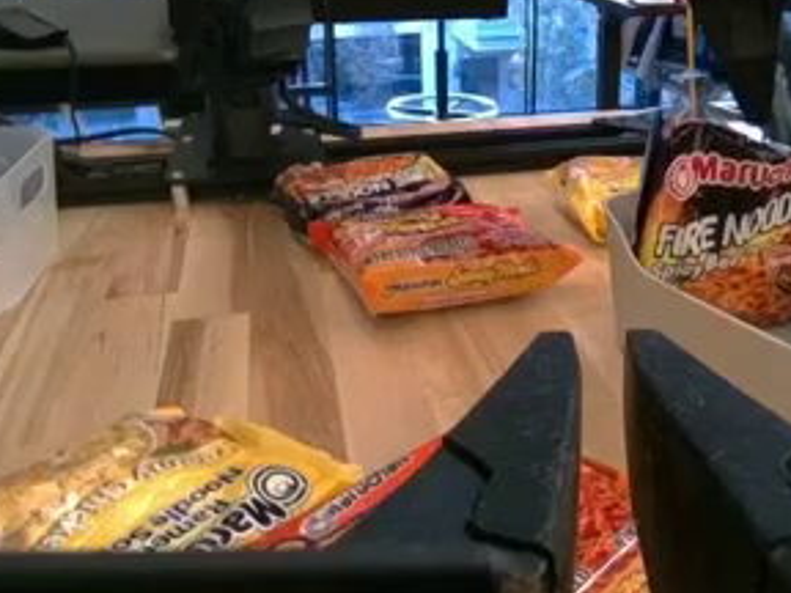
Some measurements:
The yellow packet at (583, 185) sits toward which compass direction, west or east, if this photo was taken with the camera level and looking south?
west
To move the view from the yellow packet at (583, 185) over to the far-corner orange packet at (449, 253), should the frame pan right or left?
left
